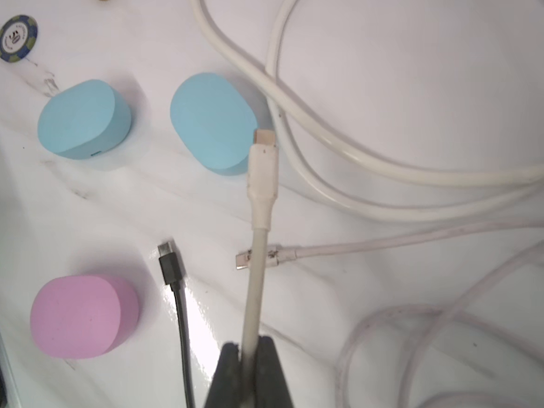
In image terms, the vertical direction the pink earbud case at [84, 315] must move to reach the poker chip is up.
the poker chip is the destination; in depth from the camera, the pink earbud case at [84, 315] goes farther
to get centred horizontally in the frame, the poker chip needs to go right.
